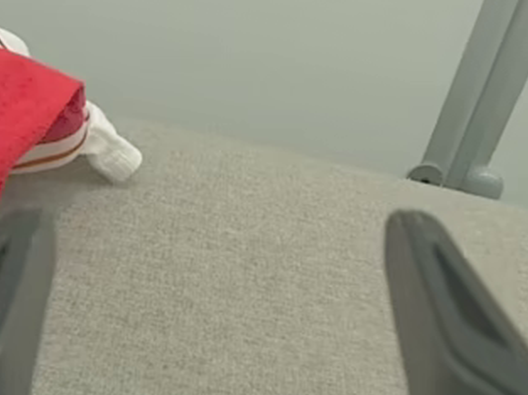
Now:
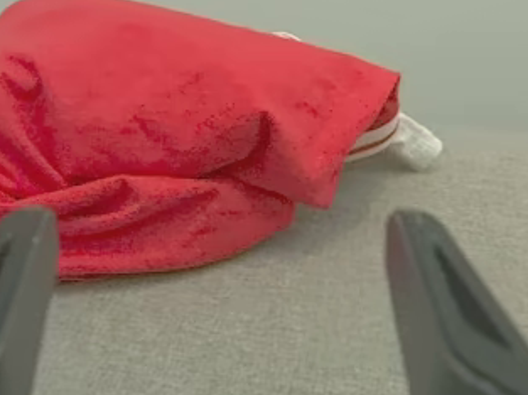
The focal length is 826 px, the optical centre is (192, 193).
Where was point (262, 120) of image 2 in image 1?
out of view
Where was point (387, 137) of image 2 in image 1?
[72, 149]
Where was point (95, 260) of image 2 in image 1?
out of view
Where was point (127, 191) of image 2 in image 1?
out of view
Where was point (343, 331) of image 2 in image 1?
out of view
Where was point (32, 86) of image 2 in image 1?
out of view
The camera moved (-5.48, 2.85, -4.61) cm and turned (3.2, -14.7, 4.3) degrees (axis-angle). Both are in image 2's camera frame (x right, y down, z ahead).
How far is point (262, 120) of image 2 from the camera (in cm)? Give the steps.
Match in image 1: out of view, so can't triangulate
Depth by eye ≈ 32.3 cm
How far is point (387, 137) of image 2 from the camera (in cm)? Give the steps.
Match in image 1: (72, 149)
Lens distortion: small
Without the rotation = (72, 149) rotated by (-3.2, 14.7, -4.3) degrees = (284, 197)
Disparity in x = 284 - 387 = -103 px
Pixels from centre = 284 - 192 = 92 px
Depth = (focal length × move right - pixels from centre × move ahead) / disparity = (826 × (-5.48) - 92 × (-4.61)) / (-103) = (-4526.48 - (-424.12)) / (-103) = -4102.36 / (-103) = 39.8 cm
